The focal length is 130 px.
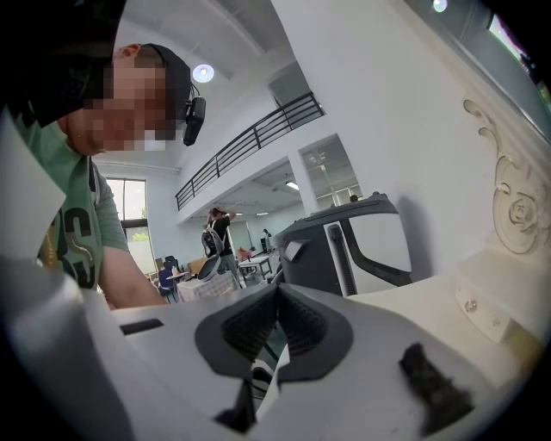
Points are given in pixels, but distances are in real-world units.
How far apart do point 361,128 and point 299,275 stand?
2195 millimetres

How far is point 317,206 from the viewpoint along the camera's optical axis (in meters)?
2.24

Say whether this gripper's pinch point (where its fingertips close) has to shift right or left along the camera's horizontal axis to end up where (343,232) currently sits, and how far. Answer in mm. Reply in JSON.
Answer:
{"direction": "right", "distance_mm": 282}

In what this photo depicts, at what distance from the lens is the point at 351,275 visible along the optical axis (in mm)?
503

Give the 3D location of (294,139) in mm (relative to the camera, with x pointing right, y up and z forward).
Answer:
(299, 1576, 2292)

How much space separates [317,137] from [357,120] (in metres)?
0.76

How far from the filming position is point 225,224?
2.00 metres

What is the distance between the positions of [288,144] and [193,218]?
538.8 cm

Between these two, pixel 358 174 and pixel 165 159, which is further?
pixel 165 159

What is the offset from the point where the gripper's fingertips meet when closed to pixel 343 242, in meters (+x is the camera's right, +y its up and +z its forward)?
(0.281, -0.040, 0.410)

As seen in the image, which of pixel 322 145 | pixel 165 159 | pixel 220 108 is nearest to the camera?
pixel 322 145

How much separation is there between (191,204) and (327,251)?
516.1 centimetres

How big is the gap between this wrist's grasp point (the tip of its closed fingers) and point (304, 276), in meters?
0.56

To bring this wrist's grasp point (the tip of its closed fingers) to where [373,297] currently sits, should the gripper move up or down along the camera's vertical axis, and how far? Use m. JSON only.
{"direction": "down", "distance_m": 0.183}

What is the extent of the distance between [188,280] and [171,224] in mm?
4436

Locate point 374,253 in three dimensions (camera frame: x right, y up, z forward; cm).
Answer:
(39.7, -13.7, 46.3)

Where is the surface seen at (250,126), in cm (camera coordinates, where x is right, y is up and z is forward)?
(-74.0, 252.6, 299.1)

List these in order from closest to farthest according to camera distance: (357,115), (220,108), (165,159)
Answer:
(357,115)
(220,108)
(165,159)

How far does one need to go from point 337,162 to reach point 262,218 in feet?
13.45

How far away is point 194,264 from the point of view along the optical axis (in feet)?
14.78

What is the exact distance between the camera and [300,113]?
7.689 ft

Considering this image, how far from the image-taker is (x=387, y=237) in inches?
17.83

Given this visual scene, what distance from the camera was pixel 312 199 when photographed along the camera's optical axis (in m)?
2.23

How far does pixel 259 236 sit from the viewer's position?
6221mm

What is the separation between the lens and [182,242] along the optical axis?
4807 millimetres

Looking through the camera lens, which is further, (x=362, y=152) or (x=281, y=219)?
(x=281, y=219)

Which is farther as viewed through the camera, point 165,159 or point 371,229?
point 165,159
